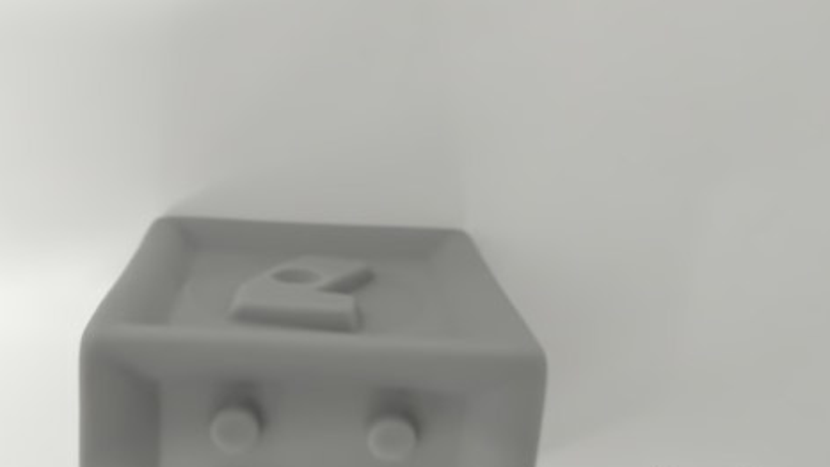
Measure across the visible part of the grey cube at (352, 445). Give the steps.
Real size ≈ 5.6 cm
Endpoints: (80, 445), (537, 445)
Size in pixels = 537 − 80 = 457 px
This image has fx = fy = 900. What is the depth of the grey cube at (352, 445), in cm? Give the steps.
Distance = focal length × real size / size in pixels = 900 × 5.6 / 457 = 11.0 cm
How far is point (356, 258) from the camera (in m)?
0.145
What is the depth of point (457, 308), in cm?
12.3
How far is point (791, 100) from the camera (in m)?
0.148
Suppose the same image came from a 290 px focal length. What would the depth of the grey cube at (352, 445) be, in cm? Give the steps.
Distance = focal length × real size / size in pixels = 290 × 5.6 / 457 = 3.6 cm
